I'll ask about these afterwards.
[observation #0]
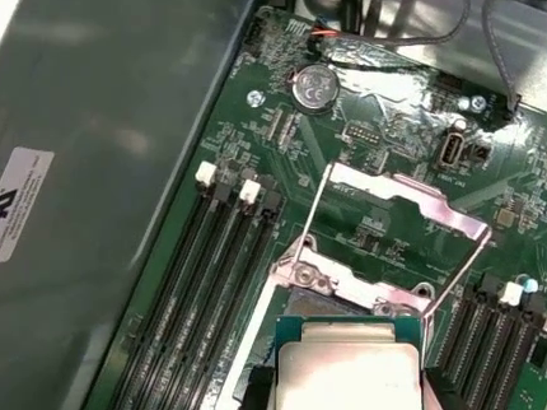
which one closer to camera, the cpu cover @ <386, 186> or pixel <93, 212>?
Looks like pixel <93, 212>.
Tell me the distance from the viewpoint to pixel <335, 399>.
14.8 centimetres, roughly.
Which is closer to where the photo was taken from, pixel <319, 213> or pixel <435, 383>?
I'd say pixel <435, 383>.
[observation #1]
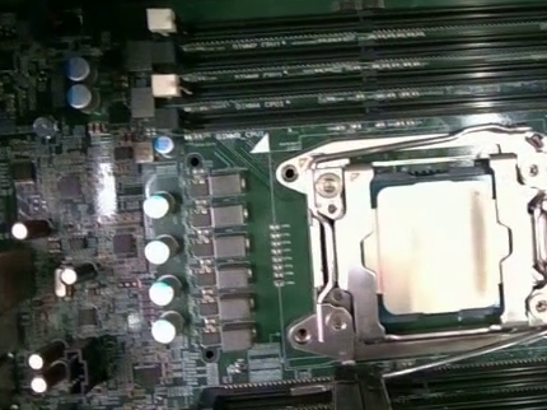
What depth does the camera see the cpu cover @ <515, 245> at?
I'd estimate 16.4 centimetres.
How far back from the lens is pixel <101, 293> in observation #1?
I'd say 17.8 centimetres.
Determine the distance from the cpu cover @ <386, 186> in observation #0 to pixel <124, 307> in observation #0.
Looks like 12.9 centimetres.
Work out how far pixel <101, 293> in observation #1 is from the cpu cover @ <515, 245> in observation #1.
About 14.1 centimetres.
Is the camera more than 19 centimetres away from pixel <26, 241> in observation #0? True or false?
False
